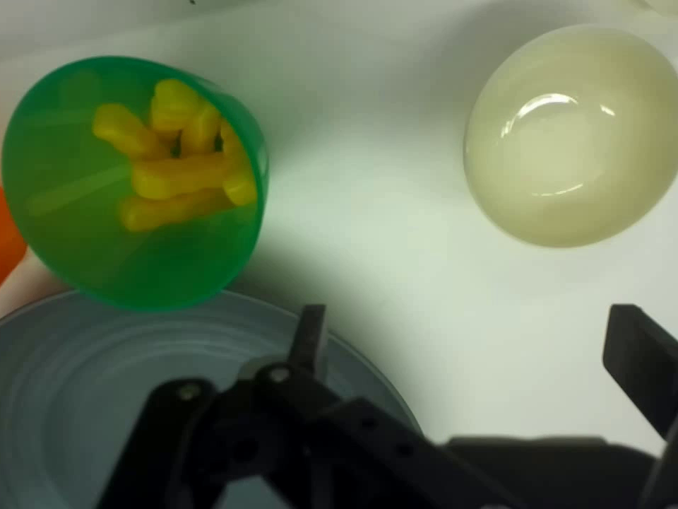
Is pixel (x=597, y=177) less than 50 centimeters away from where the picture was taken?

yep

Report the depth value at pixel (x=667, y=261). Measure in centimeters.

about 23.2 centimeters

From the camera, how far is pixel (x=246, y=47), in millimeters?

about 205 millimeters

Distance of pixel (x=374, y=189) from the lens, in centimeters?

about 22.6 centimeters

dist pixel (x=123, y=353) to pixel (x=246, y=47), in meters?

about 0.163 meters

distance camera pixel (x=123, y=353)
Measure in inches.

about 10.6 inches

